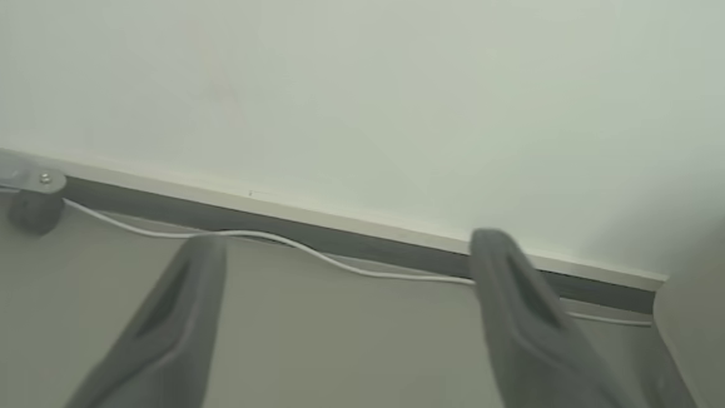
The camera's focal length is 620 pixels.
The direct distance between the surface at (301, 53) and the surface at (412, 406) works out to 0.405 meters.
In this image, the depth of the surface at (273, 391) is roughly 0.656 meters.
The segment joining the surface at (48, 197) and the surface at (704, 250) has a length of 0.765 meters.
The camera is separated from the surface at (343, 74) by 0.696 meters.
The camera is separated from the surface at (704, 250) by 0.682 meters.
